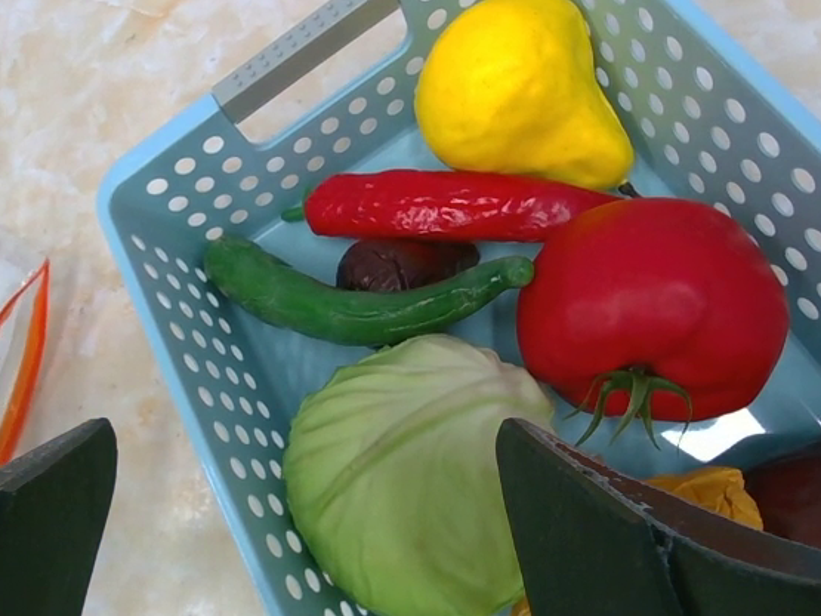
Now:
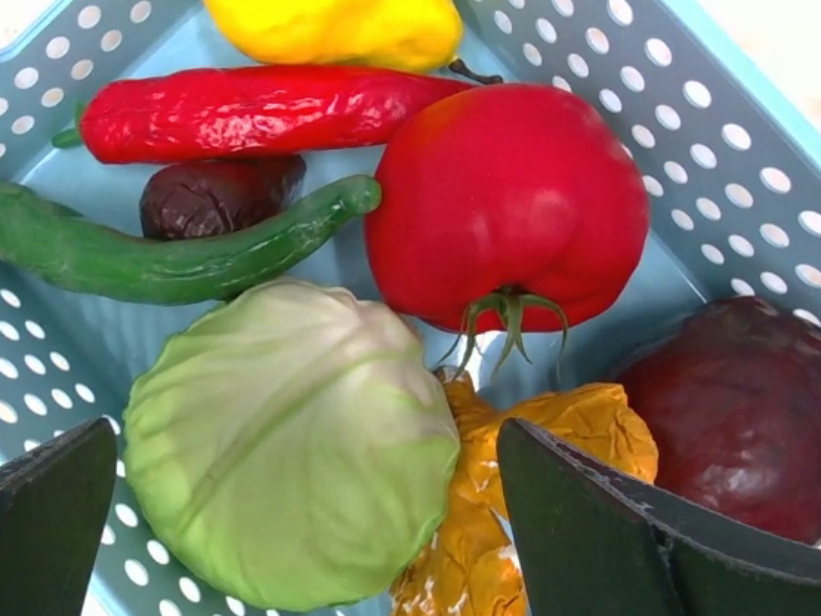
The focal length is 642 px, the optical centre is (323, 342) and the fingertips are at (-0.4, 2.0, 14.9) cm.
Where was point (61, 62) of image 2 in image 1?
[302, 156]
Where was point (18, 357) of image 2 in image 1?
[222, 366]
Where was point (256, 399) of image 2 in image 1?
[400, 412]
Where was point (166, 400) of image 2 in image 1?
[328, 406]
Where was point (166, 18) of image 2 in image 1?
[387, 133]
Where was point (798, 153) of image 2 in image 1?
out of view
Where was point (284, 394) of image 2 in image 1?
[423, 412]
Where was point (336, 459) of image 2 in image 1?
[455, 474]
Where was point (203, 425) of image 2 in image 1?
[353, 427]
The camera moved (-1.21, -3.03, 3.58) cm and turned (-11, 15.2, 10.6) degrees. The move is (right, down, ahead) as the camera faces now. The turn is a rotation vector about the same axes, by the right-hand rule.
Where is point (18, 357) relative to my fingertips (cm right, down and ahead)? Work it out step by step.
Match in image 1: (222, 366)
Lens distortion: small
With the camera's turn undone = (222, 366) rotated by (11, -15.2, -10.6) degrees = (29, 276)
Parallax in y = 276 - 357 = -81 px
Pixels from centre = 276 - 342 = -66 px
Depth = (focal length * move down - pixels from centre * move ahead) / parallax = (642 * (-3.03) - (-66) * 3.58) / (-81) = (-1945.26 - (-236.28)) / (-81) = -1708.98 / (-81) = 21.1 cm
Right of the camera = (x - centre x) * depth / focal length = (18 - 323) * 21.1 / 642 = -10.0 cm
Down from the camera = (y - centre y) * depth / focal length = (357 - 342) * 21.1 / 642 = 0.5 cm
Offset = (right, down, depth) - fingertips = (-10.0, 0.5, 21.1) - (-0.4, 2.0, 14.9) = (-9.6, -1.5, 6.2) cm
If I closed now, would that point be between the fingertips? no
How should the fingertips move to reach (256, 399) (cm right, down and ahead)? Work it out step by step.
Match in image 1: (400, 412)
Lens distortion: small
With the camera's turn undone = (400, 412) rotated by (11, -15.2, -10.6) degrees = (229, 289)
Parallax in y = 289 - 399 = -110 px
Pixels from centre = 289 - 342 = -53 px
Depth = (focal length * move down - pixels from centre * move ahead) / parallax = (642 * (-3.03) - (-53) * 3.58) / (-110) = (-1945.26 - (-189.74)) / (-110) = -1755.52 / (-110) = 16.0 cm
Right of the camera = (x - centre x) * depth / focal length = (256 - 323) * 16.0 / 642 = -1.7 cm
Down from the camera = (y - centre y) * depth / focal length = (399 - 342) * 16.0 / 642 = 1.4 cm
Offset = (right, down, depth) - fingertips = (-1.7, 1.4, 16.0) - (-0.4, 2.0, 14.9) = (-1.3, -0.6, 1.1) cm
If I closed now, would that point be between the fingertips? maybe
